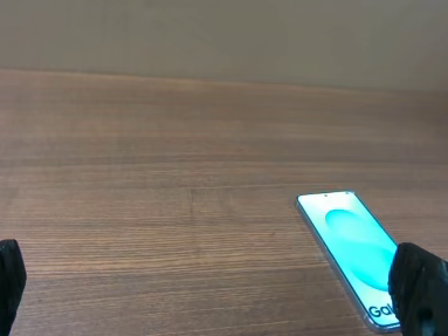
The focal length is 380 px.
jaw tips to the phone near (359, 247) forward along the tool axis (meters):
0.184
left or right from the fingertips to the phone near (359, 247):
right
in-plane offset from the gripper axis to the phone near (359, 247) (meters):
0.131 to the right, 0.172 down
